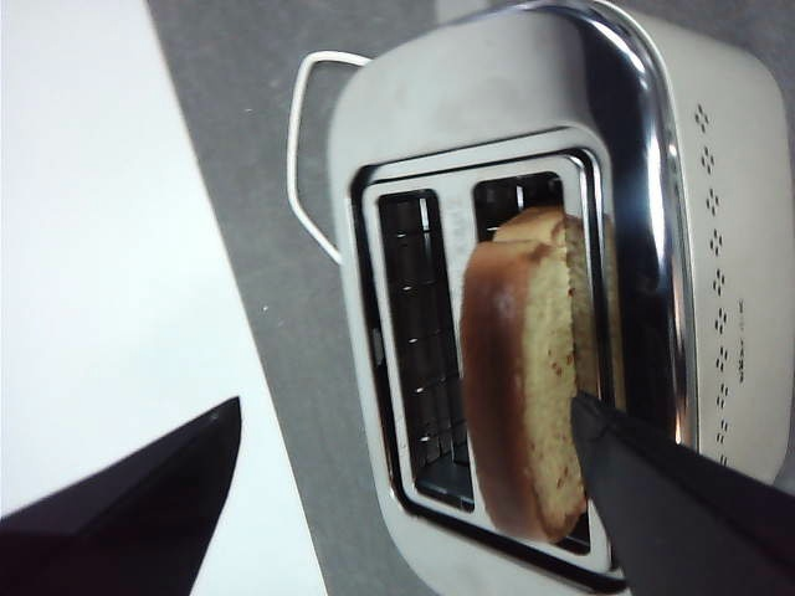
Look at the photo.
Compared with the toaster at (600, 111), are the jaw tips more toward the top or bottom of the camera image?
bottom

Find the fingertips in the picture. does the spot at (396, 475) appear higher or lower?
lower

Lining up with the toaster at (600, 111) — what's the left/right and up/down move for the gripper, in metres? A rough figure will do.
right 0.06 meters / up 0.06 meters

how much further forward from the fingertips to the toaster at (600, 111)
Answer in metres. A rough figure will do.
0.06 meters

